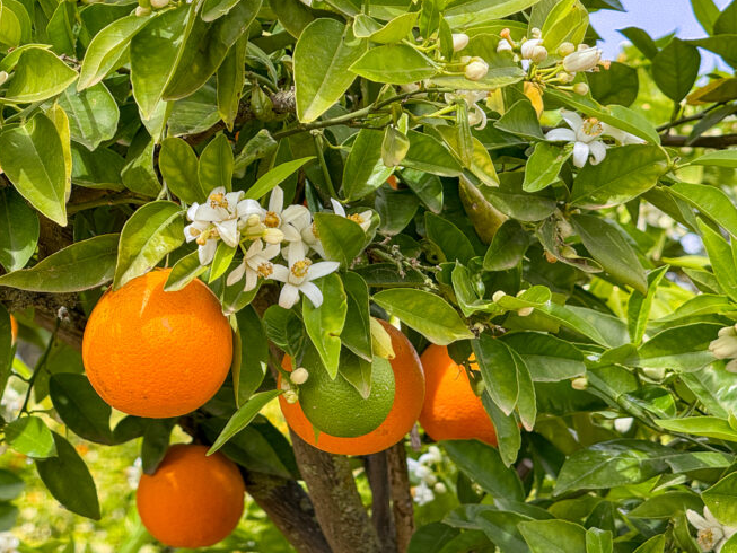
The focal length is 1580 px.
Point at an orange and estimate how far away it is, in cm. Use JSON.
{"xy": [157, 347], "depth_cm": 79.8}
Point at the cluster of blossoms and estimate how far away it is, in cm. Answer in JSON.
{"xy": [265, 240], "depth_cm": 76.4}
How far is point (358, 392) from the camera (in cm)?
80.6
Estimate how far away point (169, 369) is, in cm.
80.2
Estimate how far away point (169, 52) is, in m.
0.745
